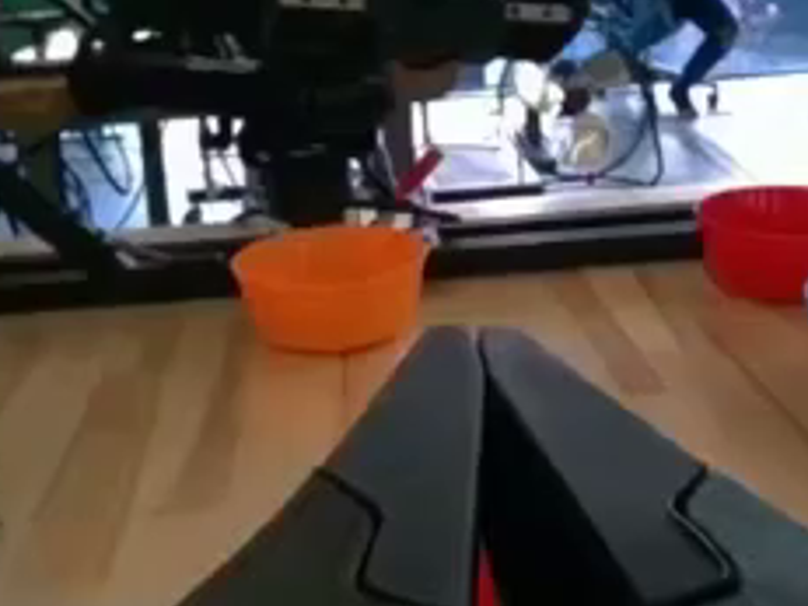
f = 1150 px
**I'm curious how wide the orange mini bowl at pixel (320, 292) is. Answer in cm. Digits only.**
10.3

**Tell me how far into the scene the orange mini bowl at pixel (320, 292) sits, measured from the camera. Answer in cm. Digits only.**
63.8

